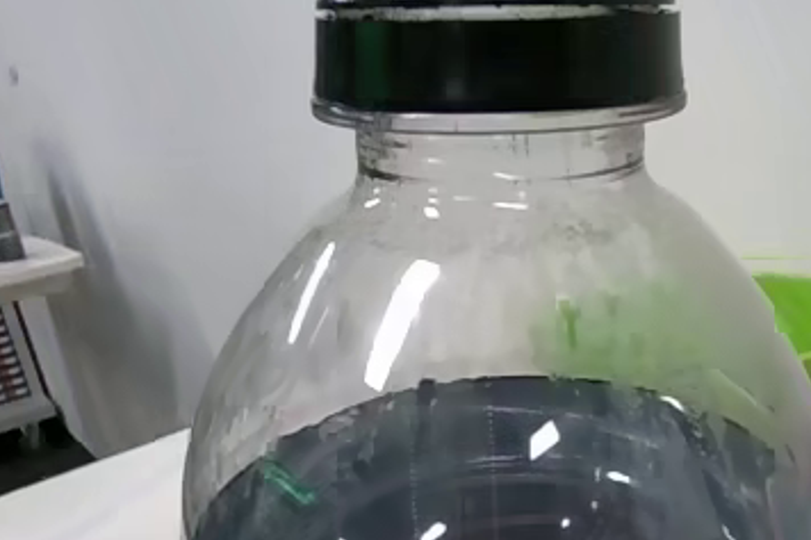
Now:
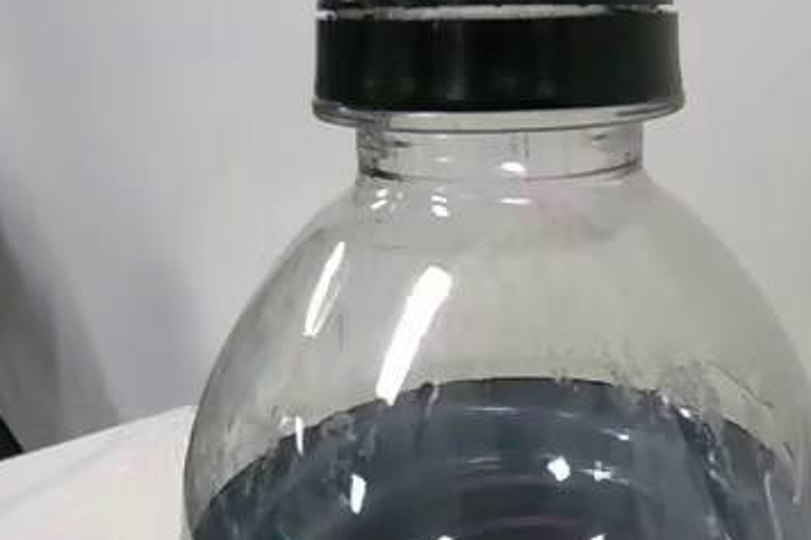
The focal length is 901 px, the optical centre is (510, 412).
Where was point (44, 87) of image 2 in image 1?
[166, 123]
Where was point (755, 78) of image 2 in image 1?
out of view
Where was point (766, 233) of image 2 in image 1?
out of view
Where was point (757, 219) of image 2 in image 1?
out of view
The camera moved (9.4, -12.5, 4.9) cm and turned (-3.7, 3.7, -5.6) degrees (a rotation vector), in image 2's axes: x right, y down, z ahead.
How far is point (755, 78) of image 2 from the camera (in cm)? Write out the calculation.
In image 1: out of view, so can't triangulate
Depth by eye: about 37.9 cm
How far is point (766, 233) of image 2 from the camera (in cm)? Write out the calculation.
In image 1: out of view, so can't triangulate
Depth by eye: about 39.7 cm
